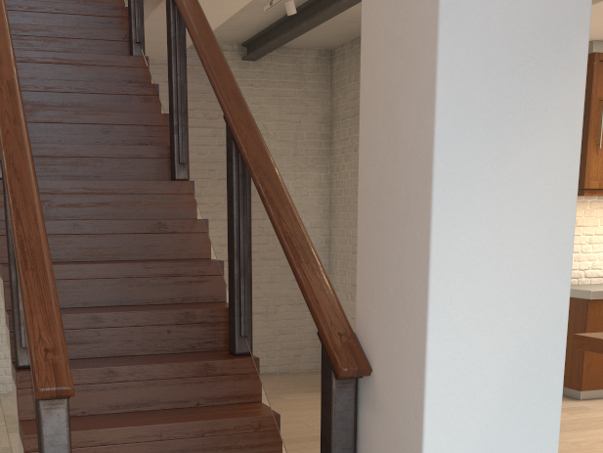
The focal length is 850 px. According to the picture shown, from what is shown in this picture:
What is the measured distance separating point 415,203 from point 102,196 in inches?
91.2

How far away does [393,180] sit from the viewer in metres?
2.48

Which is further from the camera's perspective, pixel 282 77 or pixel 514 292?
pixel 282 77

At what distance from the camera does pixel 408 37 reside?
7.95 ft

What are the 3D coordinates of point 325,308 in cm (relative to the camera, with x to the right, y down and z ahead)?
(8, 26, 274)

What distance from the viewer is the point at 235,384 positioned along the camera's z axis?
3.49m

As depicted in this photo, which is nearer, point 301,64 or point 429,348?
point 429,348

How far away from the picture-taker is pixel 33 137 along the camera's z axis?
183 inches

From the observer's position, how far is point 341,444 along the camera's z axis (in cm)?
263

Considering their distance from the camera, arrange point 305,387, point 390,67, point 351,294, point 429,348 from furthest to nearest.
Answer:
point 351,294, point 305,387, point 390,67, point 429,348

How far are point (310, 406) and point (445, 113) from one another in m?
1.11

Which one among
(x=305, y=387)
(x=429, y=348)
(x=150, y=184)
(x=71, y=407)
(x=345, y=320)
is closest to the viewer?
(x=429, y=348)

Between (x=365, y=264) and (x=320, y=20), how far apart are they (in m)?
4.36

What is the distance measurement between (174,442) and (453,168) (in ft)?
5.03

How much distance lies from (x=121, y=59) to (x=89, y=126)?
720 mm

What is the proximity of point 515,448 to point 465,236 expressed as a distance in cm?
63

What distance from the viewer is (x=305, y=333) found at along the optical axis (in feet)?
9.60

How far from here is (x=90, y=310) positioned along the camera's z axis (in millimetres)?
3621

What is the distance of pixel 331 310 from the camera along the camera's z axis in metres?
2.74

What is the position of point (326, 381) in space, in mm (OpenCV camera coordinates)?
(83, 479, 2657)

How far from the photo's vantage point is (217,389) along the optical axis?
3.46 meters

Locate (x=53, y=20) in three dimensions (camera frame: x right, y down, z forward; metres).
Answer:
(-1.56, -1.26, 5.66)

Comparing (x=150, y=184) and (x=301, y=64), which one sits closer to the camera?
(x=150, y=184)
